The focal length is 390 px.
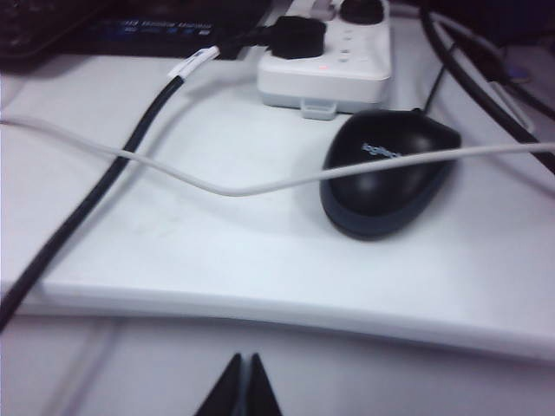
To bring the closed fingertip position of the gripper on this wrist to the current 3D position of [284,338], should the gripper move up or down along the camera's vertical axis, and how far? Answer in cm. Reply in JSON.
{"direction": "down", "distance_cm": 2.8}

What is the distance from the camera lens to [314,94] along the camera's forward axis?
0.905 ft

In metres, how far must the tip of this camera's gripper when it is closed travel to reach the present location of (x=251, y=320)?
0.08

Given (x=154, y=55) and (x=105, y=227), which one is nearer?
(x=105, y=227)

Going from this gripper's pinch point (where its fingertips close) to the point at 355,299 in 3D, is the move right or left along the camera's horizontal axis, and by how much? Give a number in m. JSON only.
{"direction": "right", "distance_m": 0.041}

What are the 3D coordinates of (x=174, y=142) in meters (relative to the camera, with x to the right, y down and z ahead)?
(-0.069, -0.041, 0.253)

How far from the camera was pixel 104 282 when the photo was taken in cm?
17.2

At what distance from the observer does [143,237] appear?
7.58 inches

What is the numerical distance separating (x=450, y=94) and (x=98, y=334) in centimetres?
30.9

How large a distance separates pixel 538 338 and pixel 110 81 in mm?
322

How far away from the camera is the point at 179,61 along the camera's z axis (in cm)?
34.3

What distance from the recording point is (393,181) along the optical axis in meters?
0.19

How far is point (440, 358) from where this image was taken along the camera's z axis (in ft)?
0.63

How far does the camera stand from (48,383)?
0.18 m

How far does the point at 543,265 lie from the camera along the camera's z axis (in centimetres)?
19.2

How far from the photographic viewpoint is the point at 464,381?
7.42 inches

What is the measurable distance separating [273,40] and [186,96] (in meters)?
0.08

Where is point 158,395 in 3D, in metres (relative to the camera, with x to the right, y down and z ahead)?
(-0.055, 0.083, 0.175)

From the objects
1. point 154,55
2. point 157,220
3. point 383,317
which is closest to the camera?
point 383,317

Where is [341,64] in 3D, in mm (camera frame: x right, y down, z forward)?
(42, -101, 281)

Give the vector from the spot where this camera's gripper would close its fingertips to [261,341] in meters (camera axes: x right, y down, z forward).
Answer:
(-0.001, 0.029, 0.097)

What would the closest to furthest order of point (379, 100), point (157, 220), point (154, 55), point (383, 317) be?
point (383, 317) < point (157, 220) < point (379, 100) < point (154, 55)

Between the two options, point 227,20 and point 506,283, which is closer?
point 506,283

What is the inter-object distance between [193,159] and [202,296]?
99 millimetres

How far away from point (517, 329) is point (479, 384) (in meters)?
0.04

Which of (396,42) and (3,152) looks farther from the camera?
(396,42)
